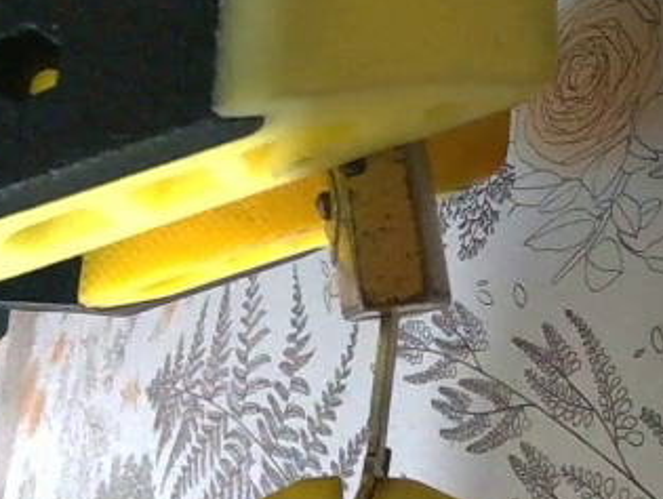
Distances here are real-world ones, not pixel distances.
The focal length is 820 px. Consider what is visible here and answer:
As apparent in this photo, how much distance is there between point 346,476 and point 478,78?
0.139 meters

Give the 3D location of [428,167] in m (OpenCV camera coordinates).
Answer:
(0.010, -0.009, 0.085)

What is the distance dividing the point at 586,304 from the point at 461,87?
0.084m

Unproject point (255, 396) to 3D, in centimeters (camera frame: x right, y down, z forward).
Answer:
(-2.2, 4.3, 24.6)

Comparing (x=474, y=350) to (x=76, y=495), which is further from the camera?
(x=76, y=495)

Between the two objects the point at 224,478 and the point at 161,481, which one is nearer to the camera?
the point at 224,478

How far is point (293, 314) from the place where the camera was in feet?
0.790

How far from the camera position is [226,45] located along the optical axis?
6.1 cm

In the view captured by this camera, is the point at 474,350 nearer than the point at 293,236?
No

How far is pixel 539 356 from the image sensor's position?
0.502 feet

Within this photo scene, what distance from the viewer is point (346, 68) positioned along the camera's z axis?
0.065m

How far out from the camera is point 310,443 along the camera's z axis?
21.3cm

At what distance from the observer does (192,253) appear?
4.19 inches

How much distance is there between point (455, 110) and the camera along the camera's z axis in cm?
7.8

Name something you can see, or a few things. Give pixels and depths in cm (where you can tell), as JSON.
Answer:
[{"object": "thin key", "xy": [382, 380]}, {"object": "brass padlock", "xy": [386, 234], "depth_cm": 8.3}]

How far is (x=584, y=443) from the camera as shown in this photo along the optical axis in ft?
0.455

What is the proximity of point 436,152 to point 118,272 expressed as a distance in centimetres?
4.4
